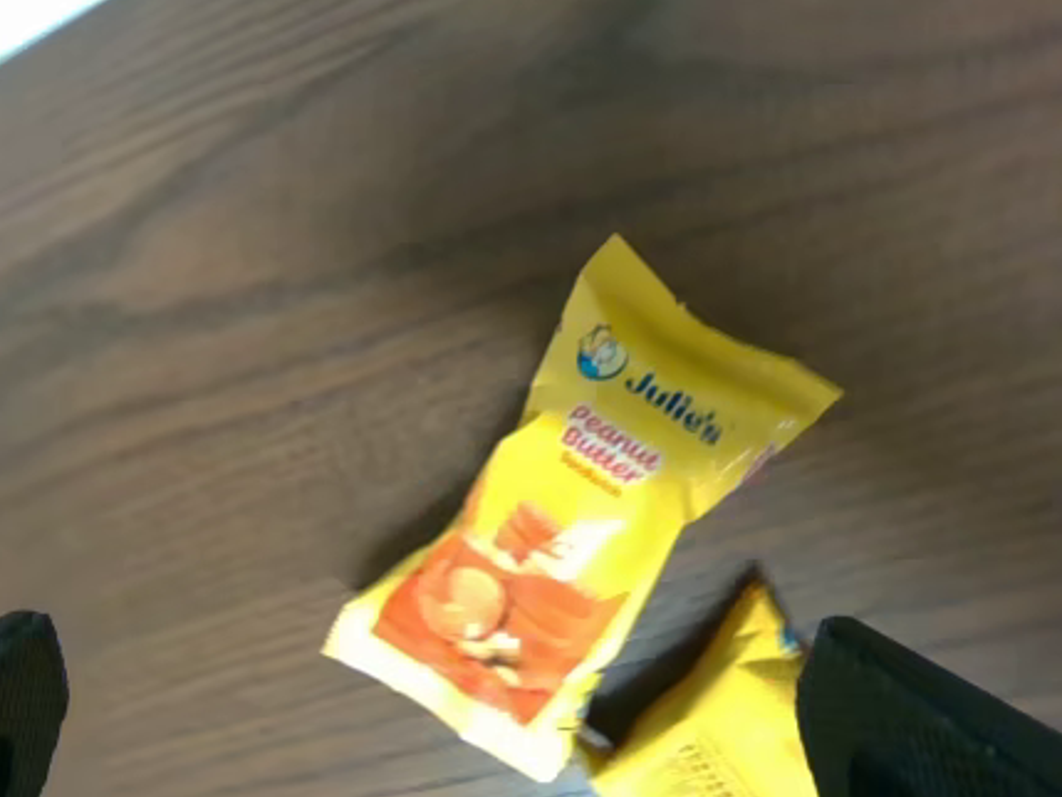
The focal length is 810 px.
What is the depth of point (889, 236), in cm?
19.7
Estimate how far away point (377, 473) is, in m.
0.233
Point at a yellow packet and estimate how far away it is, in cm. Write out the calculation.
Pixel: (486, 629)
Endpoints: (439, 715), (712, 329)
Apparent size = sqrt((712 - 439)**2 + (715 - 329)**2) = 473 px
Actual size ~ 11.7 cm
Distance = focal length * actual size / apparent size = 810 * 11.7 / 473 = 20.0 cm
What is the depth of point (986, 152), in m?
0.192
